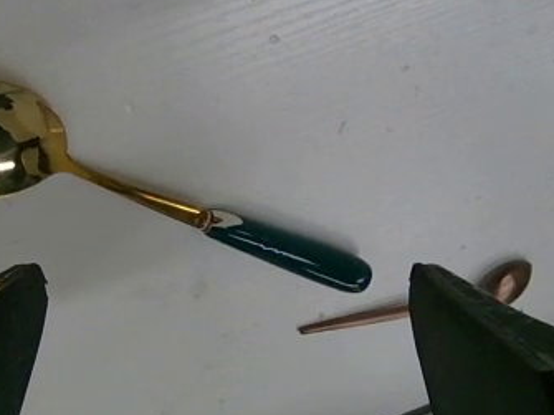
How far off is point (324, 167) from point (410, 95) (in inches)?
1.56

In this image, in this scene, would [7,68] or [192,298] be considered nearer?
[7,68]

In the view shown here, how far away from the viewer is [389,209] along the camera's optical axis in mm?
263

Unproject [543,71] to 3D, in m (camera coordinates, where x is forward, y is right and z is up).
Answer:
(0.245, 0.099, 0.051)

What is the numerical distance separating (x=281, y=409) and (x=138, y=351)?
0.319 feet

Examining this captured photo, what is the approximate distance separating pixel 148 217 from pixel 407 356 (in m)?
0.18

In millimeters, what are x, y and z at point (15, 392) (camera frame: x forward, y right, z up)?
(128, -53, -38)

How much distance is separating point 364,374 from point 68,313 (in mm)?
162

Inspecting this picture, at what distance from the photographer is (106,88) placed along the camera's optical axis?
190 mm

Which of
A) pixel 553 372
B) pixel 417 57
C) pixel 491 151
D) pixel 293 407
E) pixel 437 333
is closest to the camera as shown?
pixel 553 372

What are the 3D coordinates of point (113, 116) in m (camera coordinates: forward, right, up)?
(0.196, -0.050, 0.028)

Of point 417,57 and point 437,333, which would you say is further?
point 417,57

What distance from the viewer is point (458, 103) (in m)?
0.24

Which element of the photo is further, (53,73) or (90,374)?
(90,374)

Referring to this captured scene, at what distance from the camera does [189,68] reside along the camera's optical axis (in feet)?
0.64

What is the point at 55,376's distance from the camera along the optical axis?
0.850 feet

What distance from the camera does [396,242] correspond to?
0.28 m

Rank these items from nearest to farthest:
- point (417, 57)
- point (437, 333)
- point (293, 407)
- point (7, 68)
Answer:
1. point (437, 333)
2. point (7, 68)
3. point (417, 57)
4. point (293, 407)

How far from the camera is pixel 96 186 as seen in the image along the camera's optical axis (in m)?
0.21

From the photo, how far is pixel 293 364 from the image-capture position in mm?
309

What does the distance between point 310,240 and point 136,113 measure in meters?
0.09

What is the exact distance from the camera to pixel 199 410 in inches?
12.09

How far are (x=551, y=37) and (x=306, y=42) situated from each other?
95mm
